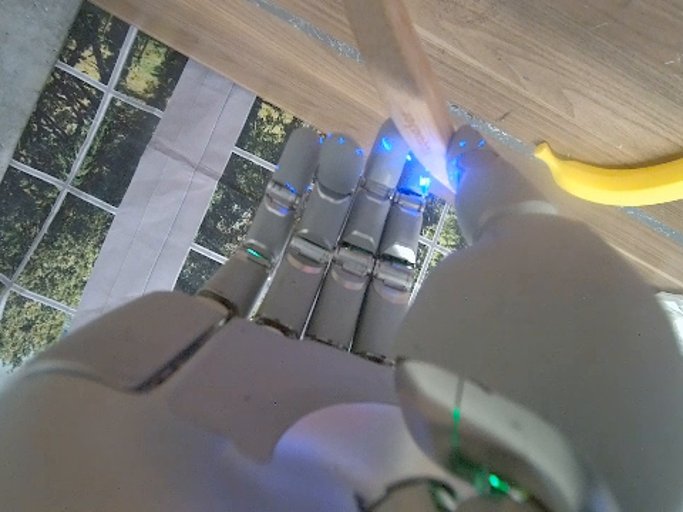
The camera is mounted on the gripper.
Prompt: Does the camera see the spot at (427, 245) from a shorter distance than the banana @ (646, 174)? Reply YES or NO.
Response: NO

